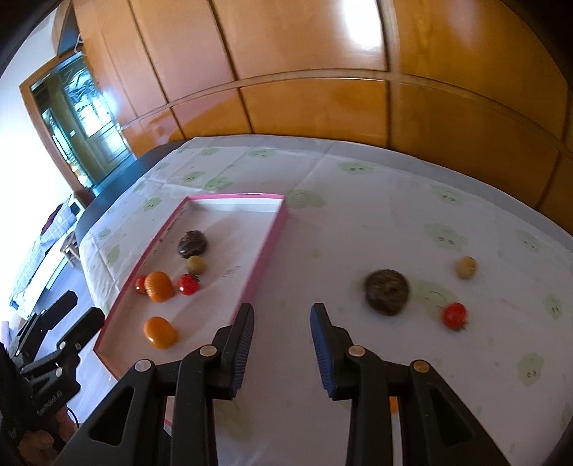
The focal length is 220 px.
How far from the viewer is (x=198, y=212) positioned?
358 millimetres

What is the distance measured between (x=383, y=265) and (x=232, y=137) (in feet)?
1.770

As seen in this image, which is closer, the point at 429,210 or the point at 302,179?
the point at 429,210

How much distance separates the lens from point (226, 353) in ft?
0.247

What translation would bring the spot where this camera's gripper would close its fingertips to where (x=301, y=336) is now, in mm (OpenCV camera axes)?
(17, 47, 74)

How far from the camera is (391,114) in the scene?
1.088 ft

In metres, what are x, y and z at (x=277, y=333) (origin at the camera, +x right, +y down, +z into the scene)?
(-0.005, 0.083, 0.209)

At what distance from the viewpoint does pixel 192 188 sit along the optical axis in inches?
16.64

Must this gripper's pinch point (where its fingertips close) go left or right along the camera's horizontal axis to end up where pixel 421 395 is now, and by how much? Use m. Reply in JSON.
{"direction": "right", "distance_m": 0.045}

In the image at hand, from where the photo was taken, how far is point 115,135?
2.824m

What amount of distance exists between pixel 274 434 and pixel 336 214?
10.59 inches

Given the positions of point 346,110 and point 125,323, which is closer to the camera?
point 125,323

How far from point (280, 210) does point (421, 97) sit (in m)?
0.339

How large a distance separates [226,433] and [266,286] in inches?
6.57

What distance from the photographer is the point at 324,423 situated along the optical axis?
0.146 m

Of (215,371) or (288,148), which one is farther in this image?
(288,148)

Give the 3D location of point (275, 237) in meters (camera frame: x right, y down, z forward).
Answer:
(-0.008, -0.016, 0.273)

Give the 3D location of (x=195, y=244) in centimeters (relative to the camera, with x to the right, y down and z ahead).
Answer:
(-11.5, -0.8, 27.7)

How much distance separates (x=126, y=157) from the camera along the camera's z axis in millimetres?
3185

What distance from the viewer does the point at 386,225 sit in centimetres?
26.4

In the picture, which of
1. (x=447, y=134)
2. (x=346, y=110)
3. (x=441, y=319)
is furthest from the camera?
(x=346, y=110)

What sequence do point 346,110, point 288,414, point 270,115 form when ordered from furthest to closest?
point 270,115 > point 346,110 > point 288,414

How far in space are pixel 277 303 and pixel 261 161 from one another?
1.011 ft

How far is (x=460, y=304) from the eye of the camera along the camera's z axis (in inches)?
6.47

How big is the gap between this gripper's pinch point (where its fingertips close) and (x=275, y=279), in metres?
0.119

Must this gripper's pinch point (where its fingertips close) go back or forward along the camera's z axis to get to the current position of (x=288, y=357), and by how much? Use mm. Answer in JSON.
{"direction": "forward", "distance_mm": 63}

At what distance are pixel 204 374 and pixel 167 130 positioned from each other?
1013 millimetres
